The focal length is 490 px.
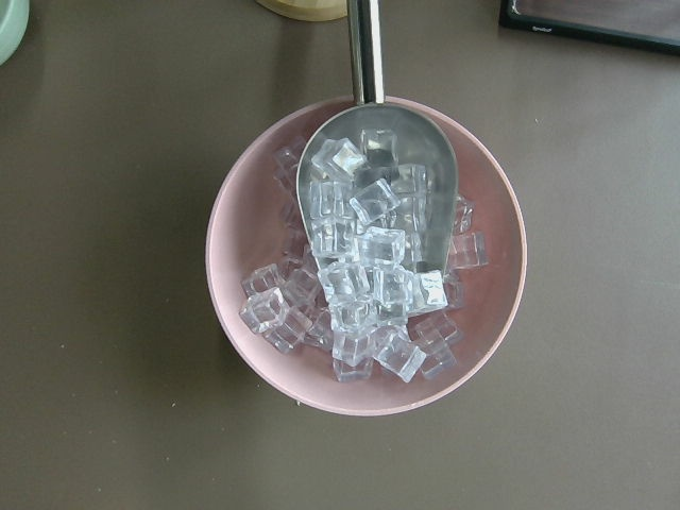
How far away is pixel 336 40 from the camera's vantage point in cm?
39.6

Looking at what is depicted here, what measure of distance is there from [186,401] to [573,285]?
0.329 meters

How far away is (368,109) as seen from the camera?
0.292 metres

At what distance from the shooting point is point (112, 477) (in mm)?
383

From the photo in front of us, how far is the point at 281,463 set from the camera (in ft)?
1.289

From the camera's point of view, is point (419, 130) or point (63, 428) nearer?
point (419, 130)

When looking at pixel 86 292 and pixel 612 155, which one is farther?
pixel 612 155

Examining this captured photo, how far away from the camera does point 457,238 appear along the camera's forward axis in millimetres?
352

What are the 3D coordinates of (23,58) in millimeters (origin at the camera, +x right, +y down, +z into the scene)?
(-246, -151, 378)

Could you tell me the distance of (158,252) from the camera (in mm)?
386

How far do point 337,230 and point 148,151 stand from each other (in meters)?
0.182

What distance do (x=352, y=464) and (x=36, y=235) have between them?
0.307 meters

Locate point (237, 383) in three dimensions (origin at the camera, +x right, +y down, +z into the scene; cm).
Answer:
(-8.2, 10.3, 39.0)

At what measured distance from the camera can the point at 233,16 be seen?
1.280 ft

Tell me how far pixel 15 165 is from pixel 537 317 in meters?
0.432

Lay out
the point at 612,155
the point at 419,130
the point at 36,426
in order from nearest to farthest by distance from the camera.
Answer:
the point at 419,130, the point at 36,426, the point at 612,155

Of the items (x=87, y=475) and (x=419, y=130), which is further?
(x=87, y=475)

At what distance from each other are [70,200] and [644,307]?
18.71 inches

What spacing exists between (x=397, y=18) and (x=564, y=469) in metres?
0.397

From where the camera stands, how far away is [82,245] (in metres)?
0.382

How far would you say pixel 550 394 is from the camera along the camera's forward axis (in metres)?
0.408

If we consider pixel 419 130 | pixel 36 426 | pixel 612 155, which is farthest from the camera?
pixel 612 155

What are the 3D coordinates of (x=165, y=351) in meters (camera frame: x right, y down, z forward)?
(-0.138, 0.077, 0.386)
